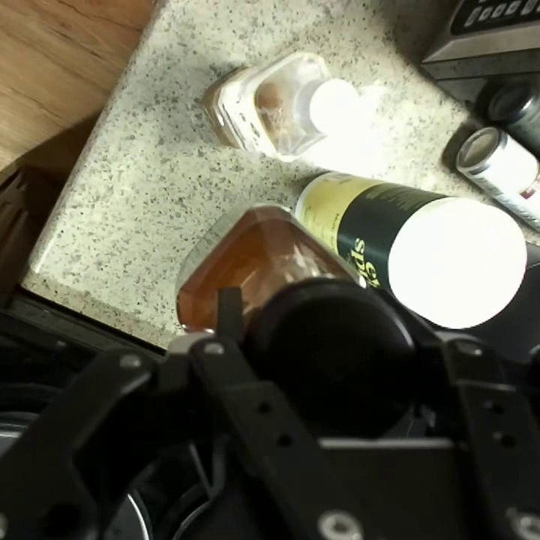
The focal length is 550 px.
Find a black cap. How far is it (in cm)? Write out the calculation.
Location: (328, 352)
Edge pixels: (278, 293), (400, 415)
Span in pixels = √((400 − 278)² + (415 − 293)²) = 173 px
Physical span ≈ 4.3 cm
Depth = focal length × physical span / span in pixels = 550 × 4.3 / 173 = 13.7 cm
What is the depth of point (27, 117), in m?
1.25
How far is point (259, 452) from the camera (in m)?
0.09
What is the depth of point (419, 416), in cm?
13.0
